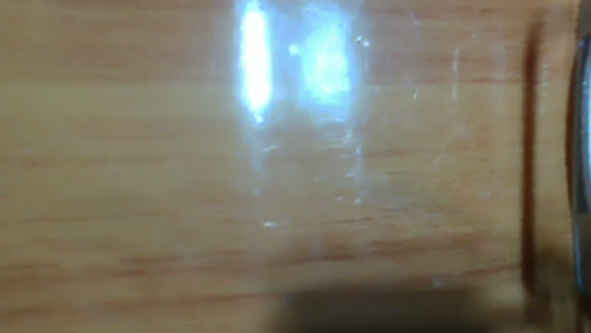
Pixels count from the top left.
The camera sees point (291,80) at a depth of 39.8 cm.
From where the picture was taken, point (120,39) is about 39.9 cm away.
Along the camera's viewing axis, point (234,63) is 39.8 cm out.
Measured in 3D, the distance from point (243,179) to point (0,26) is 12.9 cm.
